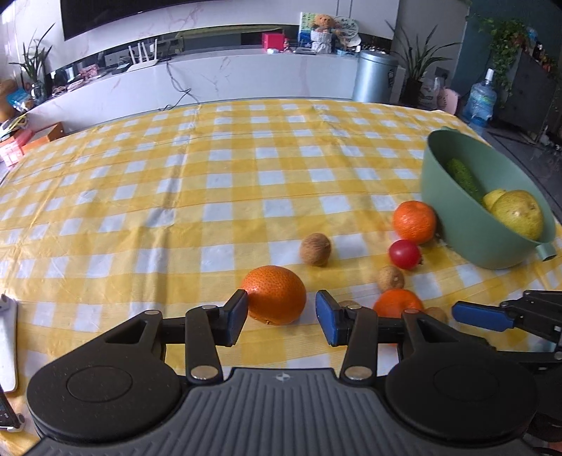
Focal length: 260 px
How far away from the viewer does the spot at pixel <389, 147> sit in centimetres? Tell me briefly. Around 37.7 centimetres.
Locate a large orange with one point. <275, 294>
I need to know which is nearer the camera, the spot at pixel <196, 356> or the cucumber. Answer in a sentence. The closer one is the spot at pixel <196, 356>.
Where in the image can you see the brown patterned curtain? I can't spot any brown patterned curtain.
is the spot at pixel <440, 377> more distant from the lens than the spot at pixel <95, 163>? no
